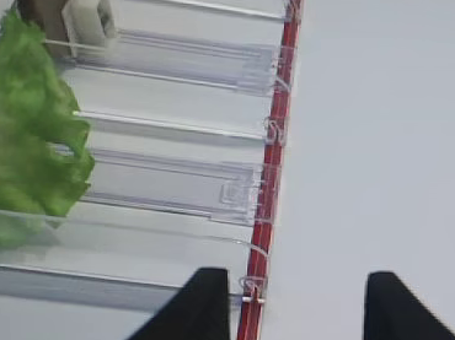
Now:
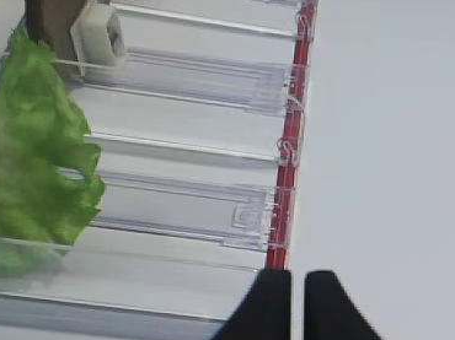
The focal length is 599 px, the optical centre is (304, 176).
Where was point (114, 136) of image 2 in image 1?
[107, 116]
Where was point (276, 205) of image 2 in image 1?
[262, 182]
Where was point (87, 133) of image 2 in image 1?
[77, 111]
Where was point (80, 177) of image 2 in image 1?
[70, 152]
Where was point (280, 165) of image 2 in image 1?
[267, 143]
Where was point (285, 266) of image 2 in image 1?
[271, 242]
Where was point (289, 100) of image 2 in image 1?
[277, 81]
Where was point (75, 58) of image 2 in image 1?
[67, 39]
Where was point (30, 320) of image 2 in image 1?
[24, 290]
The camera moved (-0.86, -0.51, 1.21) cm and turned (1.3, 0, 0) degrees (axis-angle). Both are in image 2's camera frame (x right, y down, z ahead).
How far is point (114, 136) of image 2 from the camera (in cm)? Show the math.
Match in image 1: (107, 116)
Lens distortion: small
Corrected for the turn = (107, 116) rotated by (-1.3, 0, 0) degrees = (107, 130)
Shift in x = 107 - 114 = -7 px, too small to triangulate
Depth ~ 36.1 cm
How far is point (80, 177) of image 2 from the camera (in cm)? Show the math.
Match in image 1: (70, 152)
Lens distortion: small
Corrected for the turn = (70, 152) rotated by (-1.3, 0, 0) degrees = (70, 166)
Shift in y = 166 - 177 = -11 px
Pixels from centre = 166 - 176 = -10 px
Depth = (focal length * move down - pixels from centre * move ahead) / shift = (599 * (-0.51) - (-10) * 1.21) / (-11) = (-305.49 - (-12.1)) / (-11) = -293.39 / (-11) = 26.7 cm
